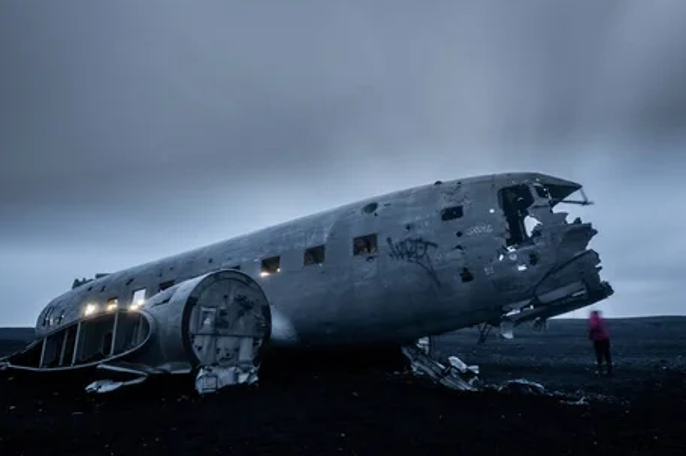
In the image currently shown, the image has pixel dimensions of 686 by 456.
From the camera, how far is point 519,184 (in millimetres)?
12833

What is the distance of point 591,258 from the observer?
11426 mm

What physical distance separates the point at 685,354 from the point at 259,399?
24.8m

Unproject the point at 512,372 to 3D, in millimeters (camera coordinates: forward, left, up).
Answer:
(17849, -6964, -5901)

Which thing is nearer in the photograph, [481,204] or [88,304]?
[481,204]

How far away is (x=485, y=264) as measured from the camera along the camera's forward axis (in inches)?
481

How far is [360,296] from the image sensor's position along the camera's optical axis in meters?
13.9

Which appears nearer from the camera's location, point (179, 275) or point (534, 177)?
point (534, 177)

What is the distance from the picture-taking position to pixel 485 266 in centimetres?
1219

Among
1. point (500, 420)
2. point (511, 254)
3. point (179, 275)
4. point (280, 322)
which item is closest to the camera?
point (500, 420)

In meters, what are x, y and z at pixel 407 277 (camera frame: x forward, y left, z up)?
(13.18, -1.93, -1.46)

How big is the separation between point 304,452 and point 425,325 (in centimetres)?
625

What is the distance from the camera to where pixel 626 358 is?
74.4ft

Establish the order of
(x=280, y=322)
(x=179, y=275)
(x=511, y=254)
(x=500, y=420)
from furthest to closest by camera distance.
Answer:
(x=179, y=275) → (x=280, y=322) → (x=511, y=254) → (x=500, y=420)

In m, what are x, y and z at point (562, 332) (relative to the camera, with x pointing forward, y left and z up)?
(52.94, -26.97, -12.89)

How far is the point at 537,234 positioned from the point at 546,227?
33 centimetres

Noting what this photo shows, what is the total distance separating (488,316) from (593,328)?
6957 mm

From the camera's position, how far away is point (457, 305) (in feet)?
41.0

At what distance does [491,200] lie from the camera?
42.0 feet

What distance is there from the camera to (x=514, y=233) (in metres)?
12.8

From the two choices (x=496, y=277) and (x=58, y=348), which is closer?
(x=496, y=277)

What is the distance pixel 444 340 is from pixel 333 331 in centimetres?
3120

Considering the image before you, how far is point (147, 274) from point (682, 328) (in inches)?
2373
